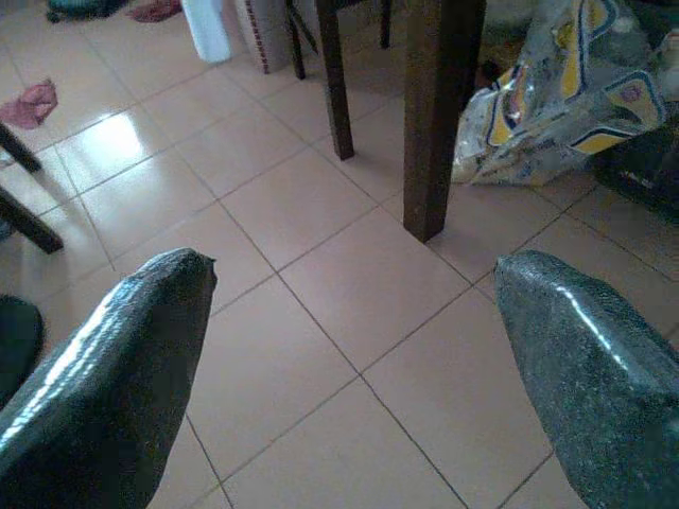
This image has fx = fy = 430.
Give me the direct distance from the point at [77, 221] to the table leg at [437, 106]. Report lengths in centimeters. A rough figure will do.
Answer:
92cm
How far does the camera sit from the table leg at [437, 106]? Report lengths in centimeters. A rough figure will do.
Answer:
Maybe 66cm.
The point at [262, 249] — depth? Report lengths in centimeters. A rough figure will do.
Answer:
The point at [262, 249] sits about 97cm away.
Tell me the distance from the viewpoint to the point at [77, 221]. Report lengths in centimeters. A rough figure will do.
Answer:
It's roughly 107cm from the lens.
What's the depth to the point at [123, 168]? Report lengths in centimeters. A rough figure will do.
Answer:
Depth: 117cm.
